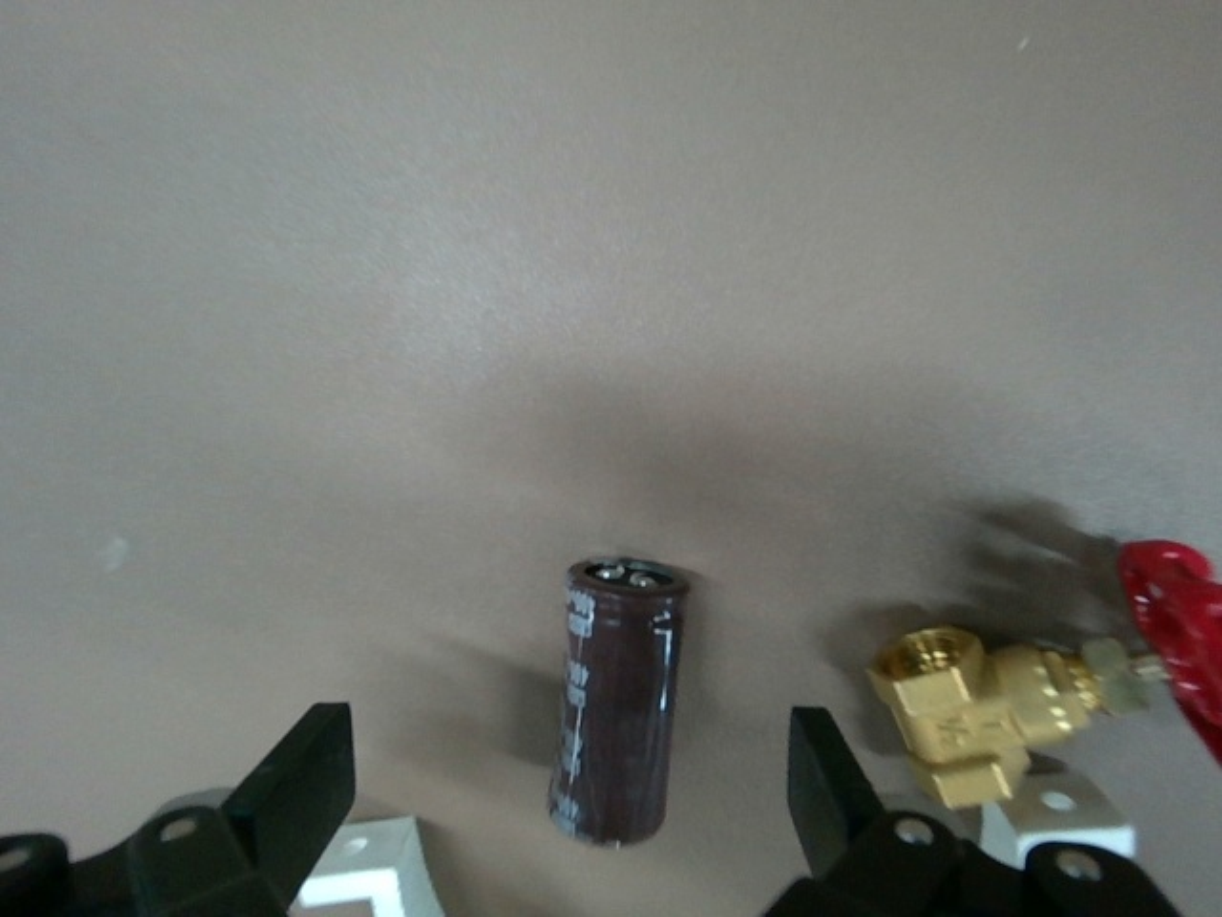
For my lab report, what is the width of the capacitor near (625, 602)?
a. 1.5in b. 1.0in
b
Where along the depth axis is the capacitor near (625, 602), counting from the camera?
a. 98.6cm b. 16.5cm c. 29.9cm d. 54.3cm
b
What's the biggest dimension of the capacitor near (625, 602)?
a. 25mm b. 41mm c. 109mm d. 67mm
d
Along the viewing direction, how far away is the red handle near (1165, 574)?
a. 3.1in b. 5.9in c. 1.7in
b
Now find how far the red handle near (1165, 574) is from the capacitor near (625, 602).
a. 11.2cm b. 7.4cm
a
